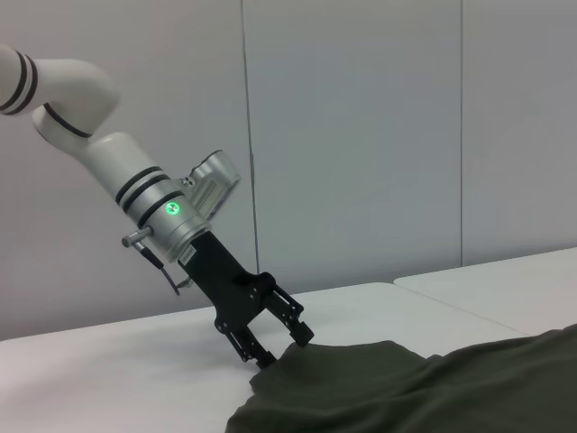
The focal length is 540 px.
Looking at pixel <480, 154> and pixel <92, 267>, the one further back is pixel <480, 154>.
Looking at pixel <360, 346> and pixel <396, 232>, the one further back is pixel <396, 232>.
Looking at pixel <525, 354> and pixel <276, 134>, the one further back is pixel <276, 134>.
